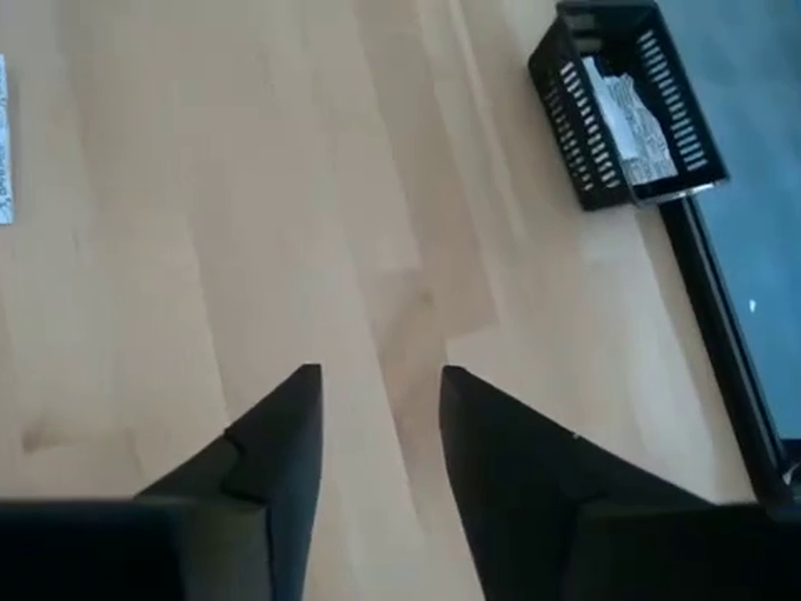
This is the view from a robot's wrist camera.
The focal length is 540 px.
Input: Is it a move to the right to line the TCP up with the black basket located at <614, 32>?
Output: yes
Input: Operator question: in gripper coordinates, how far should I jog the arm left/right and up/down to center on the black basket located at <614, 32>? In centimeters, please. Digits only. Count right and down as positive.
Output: [21, -10]
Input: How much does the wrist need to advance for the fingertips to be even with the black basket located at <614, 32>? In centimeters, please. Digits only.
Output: 38
